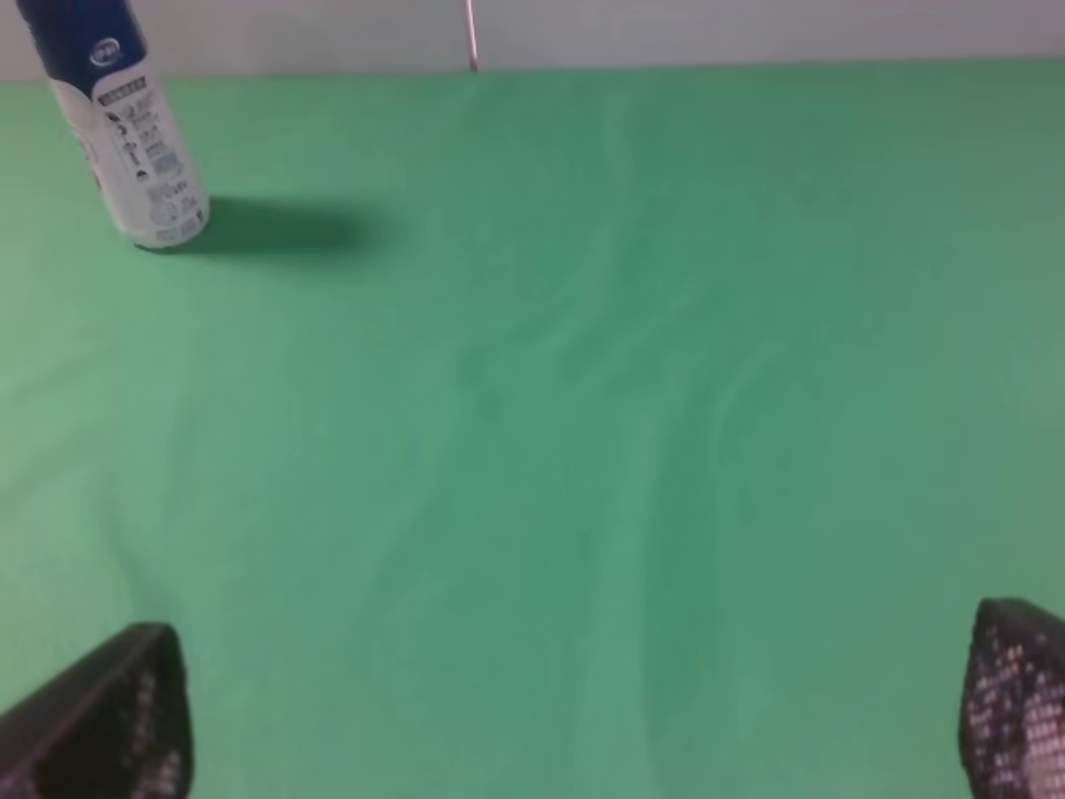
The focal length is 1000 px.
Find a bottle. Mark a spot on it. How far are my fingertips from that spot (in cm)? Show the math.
Where the fingertips would meet: at (568, 663), depth: about 12.0 cm
Bottle: at (90, 42), depth: about 45.6 cm
Ahead = object depth - fingertip depth = 45.6 - 12.0 = 33.6 cm
Right of the fingertips: about -20.2 cm
Down from the fingertips: about -19.4 cm
Distance = sqrt(ahead^2 + right^2 + down^2) = sqrt(33.6^2 + (-20.2)^2 + (-19.4)^2) = 43.7 cm
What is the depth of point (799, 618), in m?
0.387
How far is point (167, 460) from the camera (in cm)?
45.2
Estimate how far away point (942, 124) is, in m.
0.597
